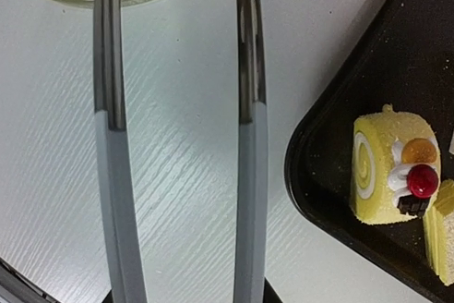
(1) To open up the sideways distance to the yellow cake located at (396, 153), should the arm shift left or right as seen by the wrist camera?
Solution: left
(2) If the robot was trying to centre the black tray located at (436, 19), did its aim overshoot to the right?
Solution: no
(3) Would the black tray located at (436, 19) have to move rightward in the picture to reach its centre?
Solution: no
